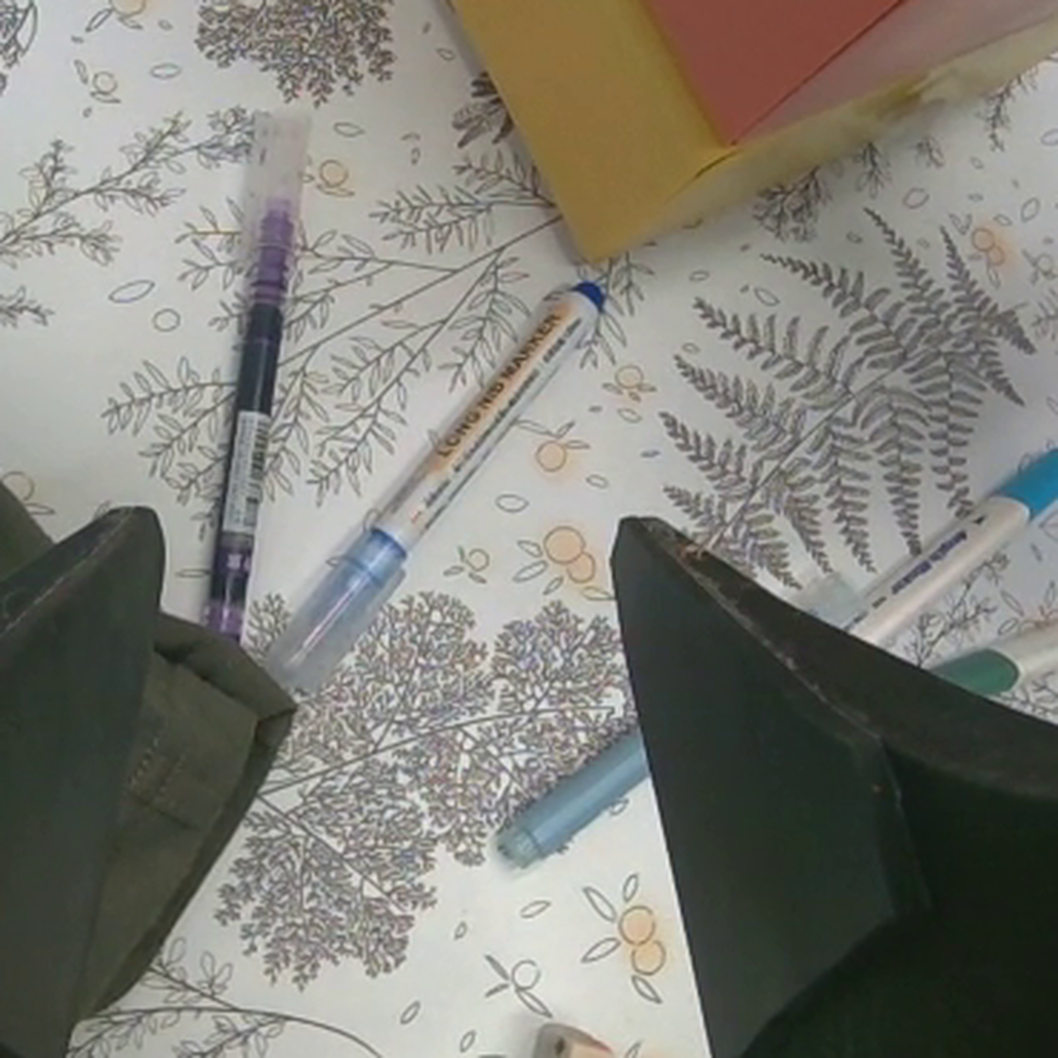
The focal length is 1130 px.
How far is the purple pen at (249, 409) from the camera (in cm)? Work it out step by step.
Real size ≈ 13.6 cm
Opposite edges: (225, 632), (282, 115)
Size in the image = √((282 − 225)² + (632 − 115)²) = 520 px
Distance from the camera = focal length × real size / size in the image = 1130 × 13.6 / 520 = 29.6 cm
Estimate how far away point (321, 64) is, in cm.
31.3
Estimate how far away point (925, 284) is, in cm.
34.9
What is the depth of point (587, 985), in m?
0.27
